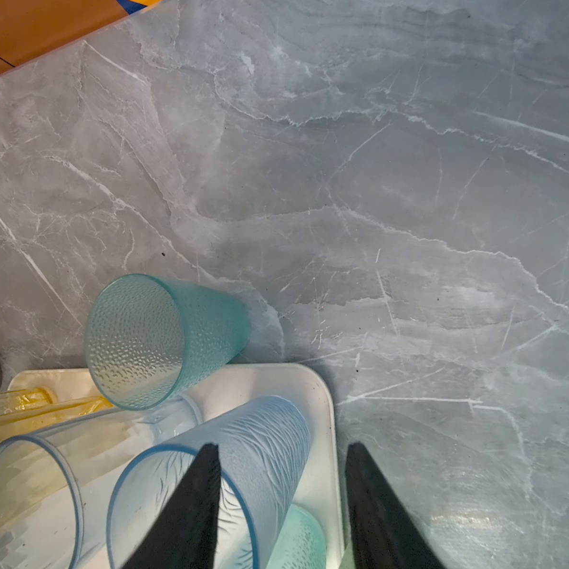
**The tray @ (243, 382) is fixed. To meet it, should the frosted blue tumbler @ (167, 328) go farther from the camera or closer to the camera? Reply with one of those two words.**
farther

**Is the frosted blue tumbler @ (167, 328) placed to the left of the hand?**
yes

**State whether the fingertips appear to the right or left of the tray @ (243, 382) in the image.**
right

